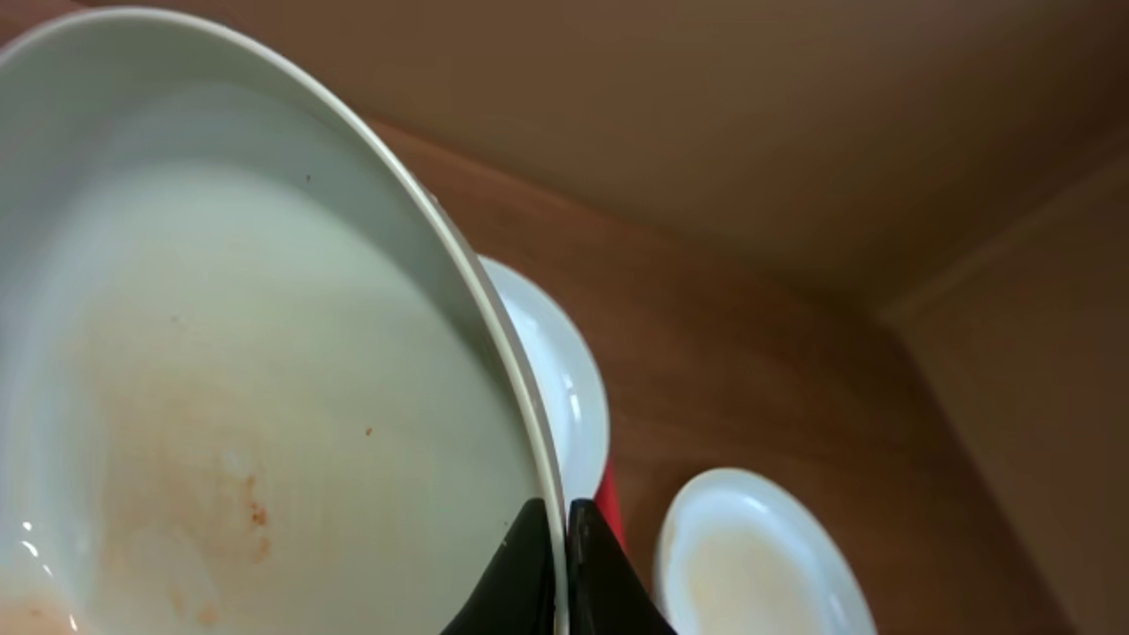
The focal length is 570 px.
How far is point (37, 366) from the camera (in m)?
0.149
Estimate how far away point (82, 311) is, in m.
0.143
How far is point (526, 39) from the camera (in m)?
0.436
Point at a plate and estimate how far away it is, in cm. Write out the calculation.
Pixel: (567, 373)
Edge pixels: (527, 279), (599, 485)
Apparent size = √((599 - 527)² + (485 - 279)²) = 218 px
Real size ≈ 14.3 cm
Depth = focal length × real size / apparent size = 570 × 14.3 / 218 = 37.4 cm
